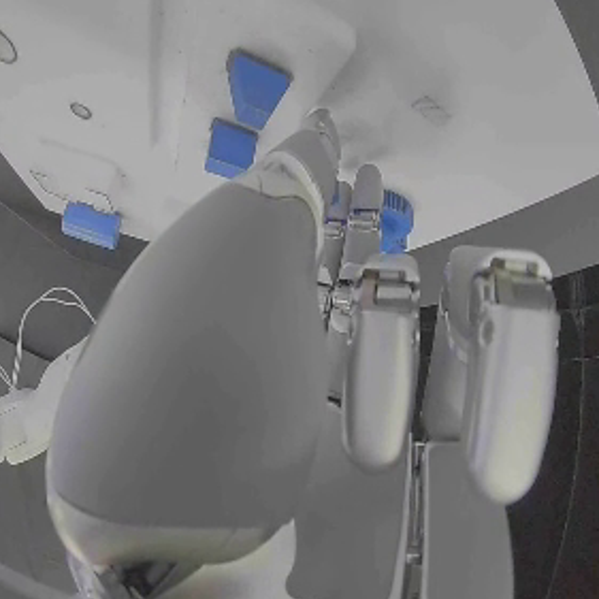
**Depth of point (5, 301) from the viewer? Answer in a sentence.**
I'd say 35.3 inches.

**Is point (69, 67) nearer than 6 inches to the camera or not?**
yes

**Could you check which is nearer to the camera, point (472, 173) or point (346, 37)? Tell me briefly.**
point (346, 37)

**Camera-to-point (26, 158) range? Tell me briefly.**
Close to 6.4 inches.

